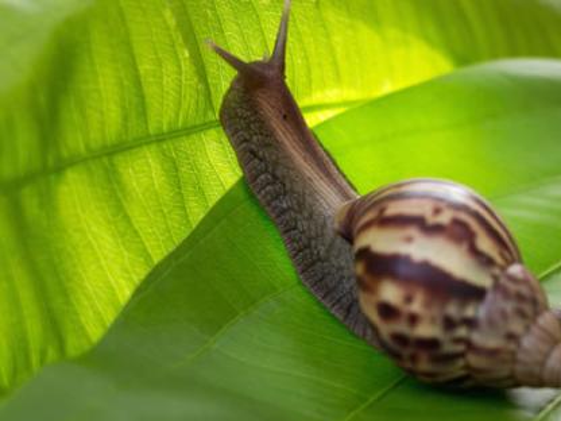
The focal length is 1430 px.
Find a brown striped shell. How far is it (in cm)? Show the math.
Pixel: (451, 290)
Opposite edges: (362, 199), (548, 385)
Apparent size = sqrt((548 - 362)**2 + (385 - 199)**2) = 263 px
Physical size ~ 5.6 cm
Distance from the camera = focal length * physical size / apparent size = 1430 * 5.6 / 263 = 30.4 cm
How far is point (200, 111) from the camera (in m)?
0.357
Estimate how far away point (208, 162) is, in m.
0.360
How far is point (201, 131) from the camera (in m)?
0.358
